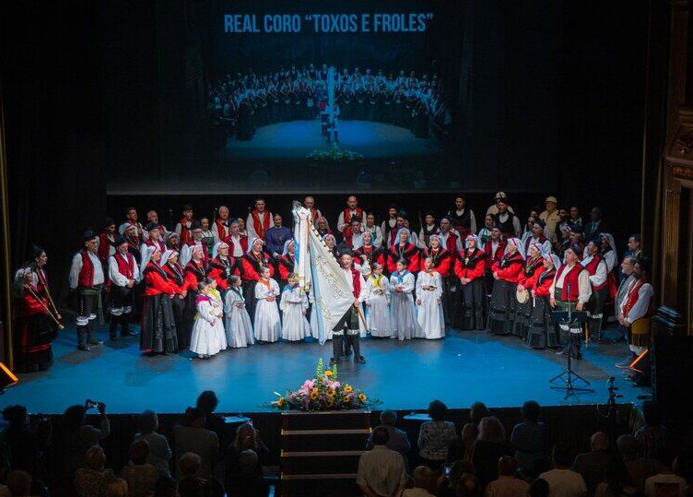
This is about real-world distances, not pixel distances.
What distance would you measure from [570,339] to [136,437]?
19.0 ft

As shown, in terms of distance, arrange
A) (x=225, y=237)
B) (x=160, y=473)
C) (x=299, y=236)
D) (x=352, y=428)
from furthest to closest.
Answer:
(x=225, y=237) → (x=299, y=236) → (x=352, y=428) → (x=160, y=473)

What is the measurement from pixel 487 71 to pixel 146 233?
661 cm

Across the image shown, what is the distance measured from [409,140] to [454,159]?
869 mm

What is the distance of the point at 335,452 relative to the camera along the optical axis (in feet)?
34.6

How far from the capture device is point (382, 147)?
17.9 meters

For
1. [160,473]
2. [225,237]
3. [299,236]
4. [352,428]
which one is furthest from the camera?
[225,237]

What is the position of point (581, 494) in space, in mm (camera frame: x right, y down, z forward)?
(1794, 1882, 7748)

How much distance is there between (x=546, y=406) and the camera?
11.3 m

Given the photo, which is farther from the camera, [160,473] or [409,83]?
[409,83]

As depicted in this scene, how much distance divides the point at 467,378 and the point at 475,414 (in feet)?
11.7

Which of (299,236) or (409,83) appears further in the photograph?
(409,83)

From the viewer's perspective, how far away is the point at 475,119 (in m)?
17.8

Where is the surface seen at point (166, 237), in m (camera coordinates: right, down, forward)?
(-2.68, -0.16, 15.03)

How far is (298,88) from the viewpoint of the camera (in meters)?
17.6

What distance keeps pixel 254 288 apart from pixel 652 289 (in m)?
5.52

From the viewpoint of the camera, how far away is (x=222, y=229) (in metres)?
15.9

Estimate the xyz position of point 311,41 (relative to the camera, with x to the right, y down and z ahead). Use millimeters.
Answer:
(-596, -3561, 17447)

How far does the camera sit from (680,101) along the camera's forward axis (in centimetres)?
1270

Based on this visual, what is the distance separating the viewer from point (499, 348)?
1425cm

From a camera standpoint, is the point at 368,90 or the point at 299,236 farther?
the point at 368,90

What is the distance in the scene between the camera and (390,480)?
26.9 ft

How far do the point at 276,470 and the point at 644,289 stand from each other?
5.26m
